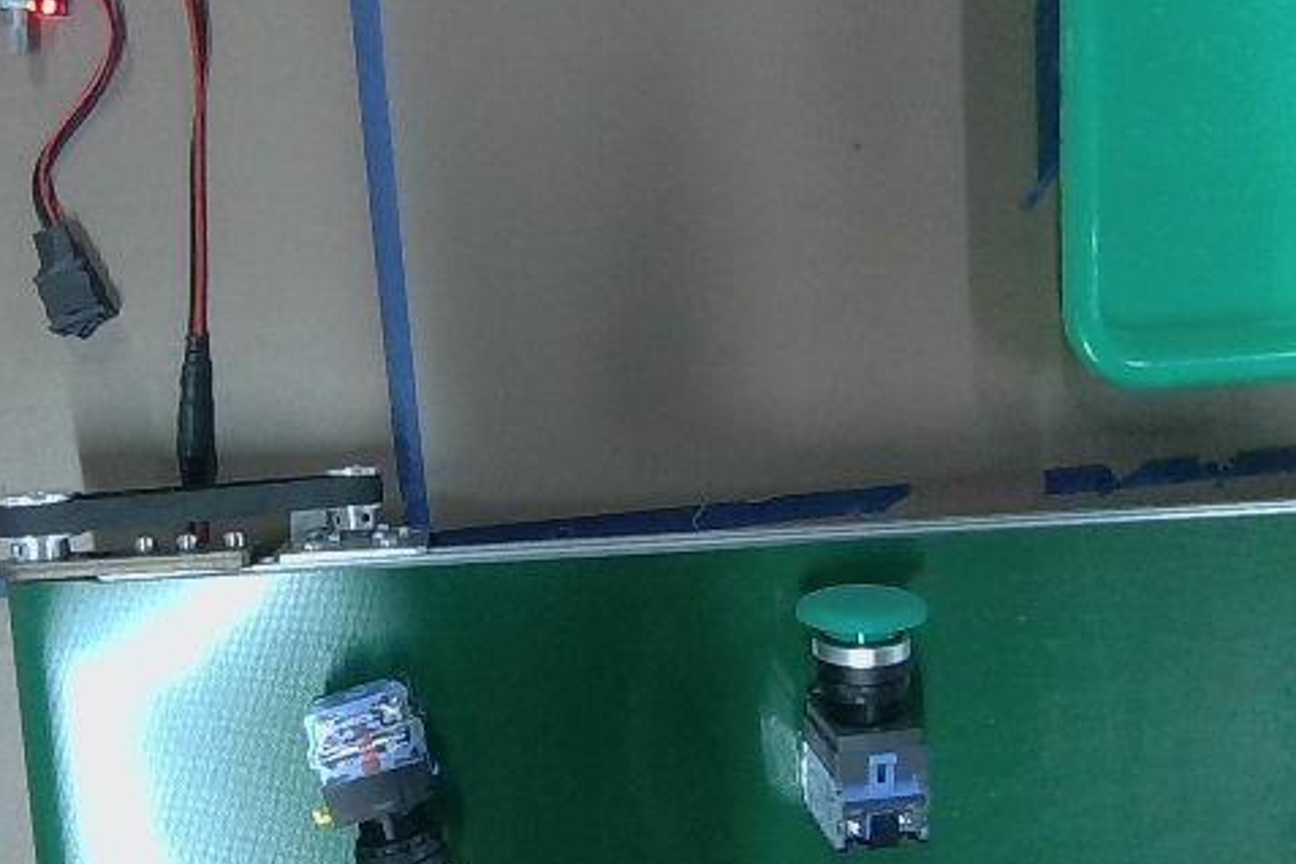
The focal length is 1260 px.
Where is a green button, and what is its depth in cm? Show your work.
Location: (857, 615)
Endpoints: (797, 615), (925, 615)
Apparent size = 925 − 797 = 128 px
Physical size ≈ 3.9 cm
Depth = focal length × physical size ÷ apparent size = 1260 × 3.9 ÷ 128 = 38.4 cm
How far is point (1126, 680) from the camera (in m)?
0.41
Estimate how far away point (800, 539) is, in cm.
40.5
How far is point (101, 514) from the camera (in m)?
0.40
